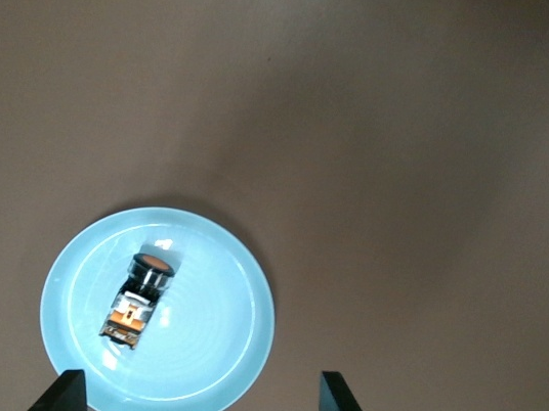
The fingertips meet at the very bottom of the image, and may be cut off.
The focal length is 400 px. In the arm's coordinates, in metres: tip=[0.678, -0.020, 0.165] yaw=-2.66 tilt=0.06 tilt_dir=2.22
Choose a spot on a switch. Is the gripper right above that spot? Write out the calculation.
Switch: pixel (140, 297)
Going straight down, the gripper lands at: (213, 290)
Error right in the image: about -0.053 m
Error up in the image: about 0.005 m
Image right, in the arm's axes = (cos(yaw), sin(yaw)) = (cos(-2.66), sin(-2.66)) = (-0.886, -0.463)
Image up, in the arm's axes = (-sin(yaw), cos(yaw)) = (0.463, -0.886)
Move = error right * image right + error up * image up = -0.053 * (-0.886, -0.463) + 0.005 * (0.463, -0.886) = (0.049, 0.020) m
Goal = tip + move = (0.678, -0.020) + (0.049, 0.020) = (0.727, 0.000) m
Distance to move = sqrt(0.049^2 + 0.020^2) = 0.053 m
Lined up (within 0.02 m)? 0.053 >= 0.02, so no
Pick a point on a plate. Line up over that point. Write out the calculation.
Plate: pixel (225, 347)
Going straight down, the gripper lands at: (213, 290)
Error right in the image: about 0.009 m
Error up in the image: about -0.050 m
Image right, in the arm's axes = (cos(yaw), sin(yaw)) = (cos(-2.66), sin(-2.66)) = (-0.886, -0.463)
Image up, in the arm's axes = (-sin(yaw), cos(yaw)) = (0.463, -0.886)
Move = error right * image right + error up * image up = 0.009 * (-0.886, -0.463) + (-0.050) * (0.463, -0.886) = (-0.031, 0.040) m
Goal = tip + move = (0.678, -0.020) + (-0.031, 0.040) = (0.647, 0.020) m
Distance to move = sqrt((-0.031)^2 + 0.040^2) = 0.051 m
Lined up already (within 0.02 m)? 0.051 >= 0.02, so no
